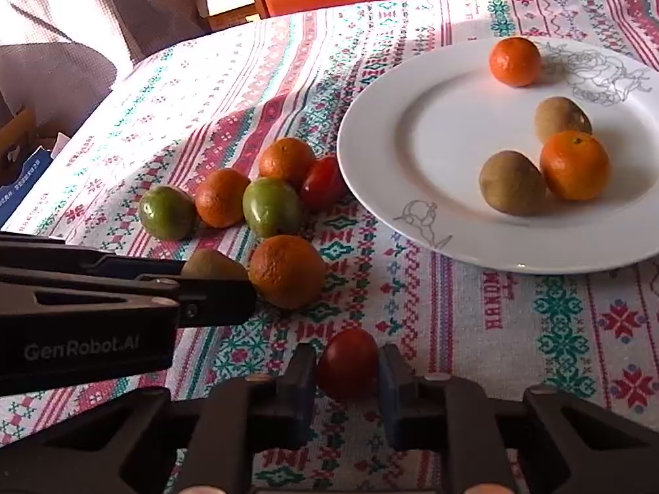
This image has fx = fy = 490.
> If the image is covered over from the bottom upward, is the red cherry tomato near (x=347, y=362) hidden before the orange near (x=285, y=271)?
yes
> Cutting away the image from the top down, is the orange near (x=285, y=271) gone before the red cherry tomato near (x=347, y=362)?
yes
